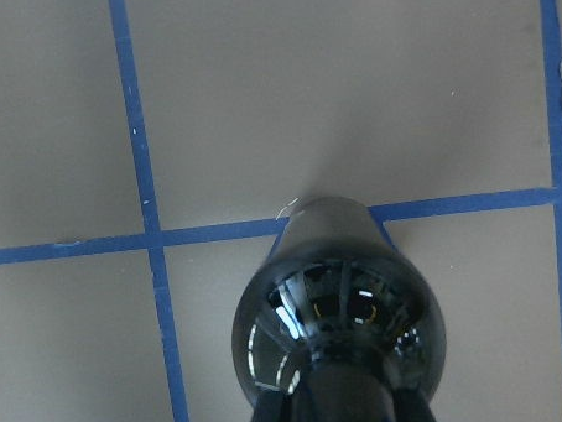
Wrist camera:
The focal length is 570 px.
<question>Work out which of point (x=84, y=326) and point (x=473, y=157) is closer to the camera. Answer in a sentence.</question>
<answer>Out of point (x=84, y=326) and point (x=473, y=157), closest to the camera is point (x=473, y=157).</answer>
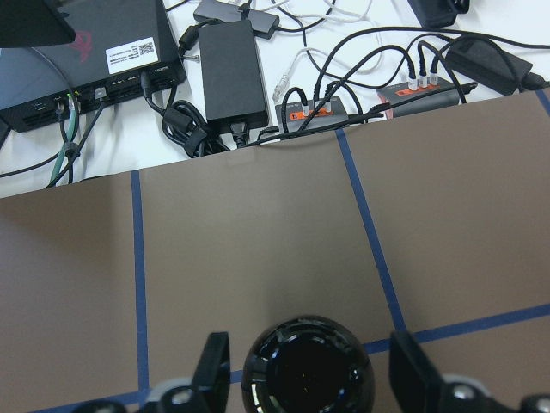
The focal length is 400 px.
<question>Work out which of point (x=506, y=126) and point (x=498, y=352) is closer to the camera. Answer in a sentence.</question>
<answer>Out of point (x=506, y=126) and point (x=498, y=352), closest to the camera is point (x=498, y=352).</answer>
